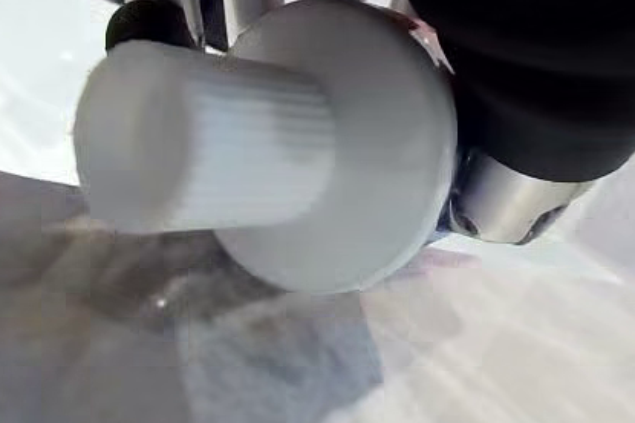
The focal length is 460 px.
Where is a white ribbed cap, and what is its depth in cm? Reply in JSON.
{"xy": [208, 163], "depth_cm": 6.0}
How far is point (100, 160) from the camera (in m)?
0.076
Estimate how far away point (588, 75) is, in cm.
5.5
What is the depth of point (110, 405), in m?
0.104
